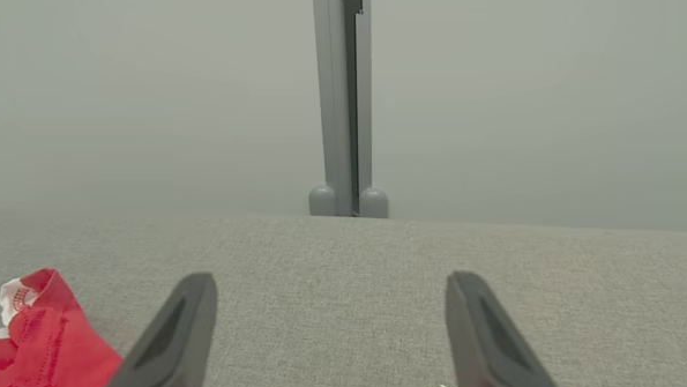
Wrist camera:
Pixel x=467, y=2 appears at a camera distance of 67 centimeters.
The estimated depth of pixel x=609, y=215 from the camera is 76 centimeters.
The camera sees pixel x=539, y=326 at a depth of 33 centimeters.
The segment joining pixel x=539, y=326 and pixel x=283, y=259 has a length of 18 centimeters.
